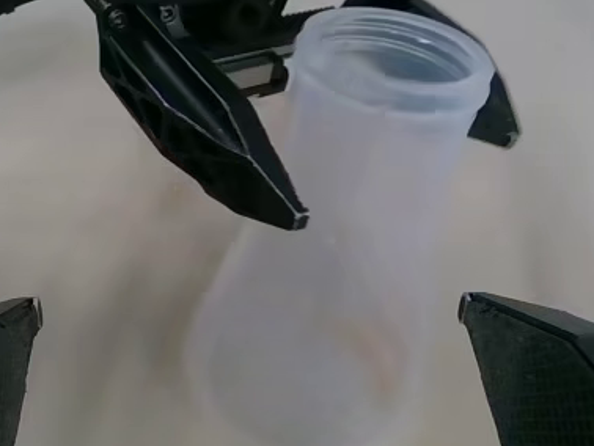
- How far into the scene is the point at (183, 14), counting from the camera?
- 16.9 centimeters
- The point at (190, 319) is how far from the camera?
- 22.7 centimeters
- From the camera, how far is the point at (222, 121)?
- 14.1 centimeters
